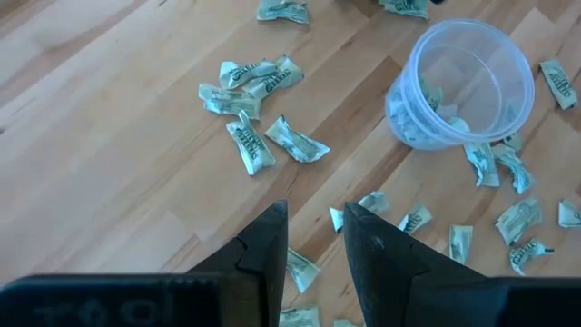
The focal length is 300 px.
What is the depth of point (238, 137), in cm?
28.7
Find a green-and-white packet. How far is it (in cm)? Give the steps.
Location: (224, 103)
Endpoints: (199, 95), (260, 109)
Span in pixels = sqrt((260 - 199)^2 + (109 - 95)^2) = 63 px
Real span: about 6.1 cm
Depth = focal length * real span / span in pixels = 300 * 6.1 / 63 = 29.0 cm
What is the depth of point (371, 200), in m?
0.283
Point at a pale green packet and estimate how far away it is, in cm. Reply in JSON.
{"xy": [554, 73], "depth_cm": 34.7}
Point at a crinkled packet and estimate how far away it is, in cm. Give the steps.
Location: (255, 153)
Endpoints: (239, 122), (262, 167)
Span in pixels = sqrt((262 - 239)^2 + (167 - 122)^2) = 51 px
Real span: about 5.1 cm
Depth = focal length * real span / span in pixels = 300 * 5.1 / 51 = 30.0 cm
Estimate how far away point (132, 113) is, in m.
0.284
